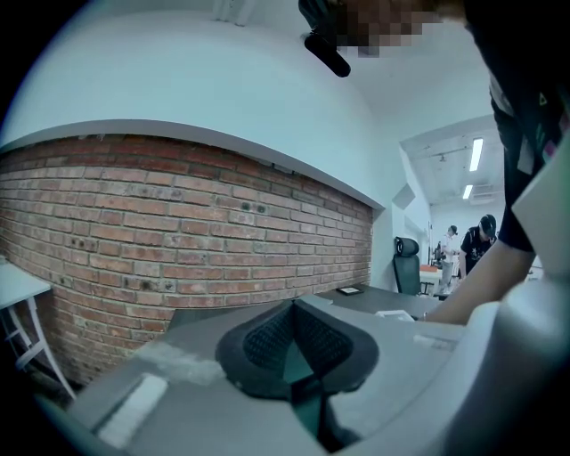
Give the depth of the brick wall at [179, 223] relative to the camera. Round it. 42 cm.
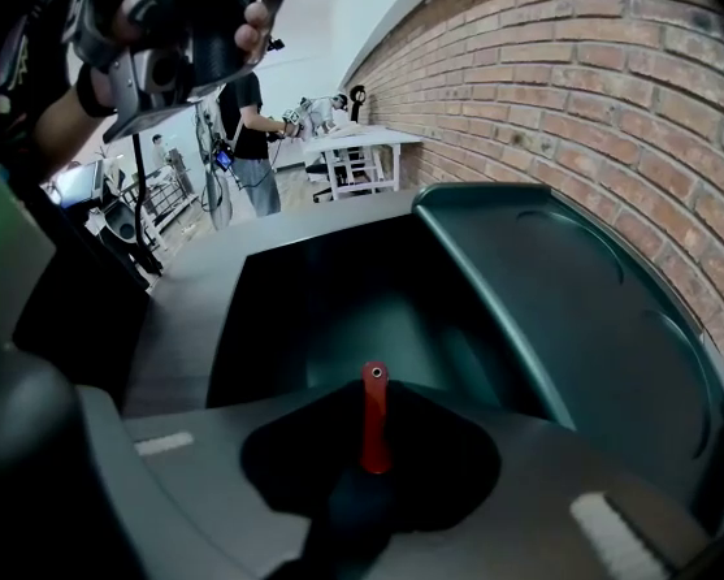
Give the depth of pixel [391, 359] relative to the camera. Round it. 14 cm.
